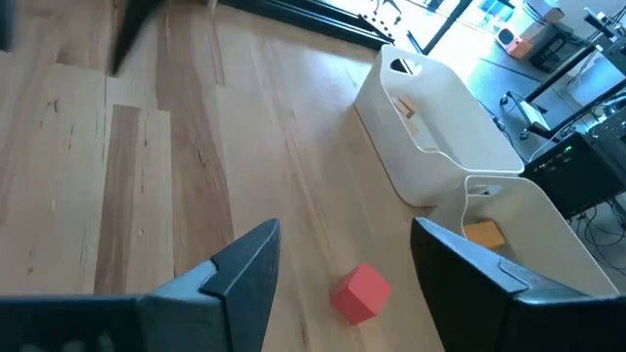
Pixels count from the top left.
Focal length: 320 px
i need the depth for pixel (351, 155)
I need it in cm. 36.9 cm
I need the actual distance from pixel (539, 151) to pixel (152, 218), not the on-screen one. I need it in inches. 139.5 in
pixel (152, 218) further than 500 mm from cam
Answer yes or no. no
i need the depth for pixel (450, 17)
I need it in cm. 299.9 cm
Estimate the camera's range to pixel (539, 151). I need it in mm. 2986 mm
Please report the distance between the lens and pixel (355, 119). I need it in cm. 41.6 cm
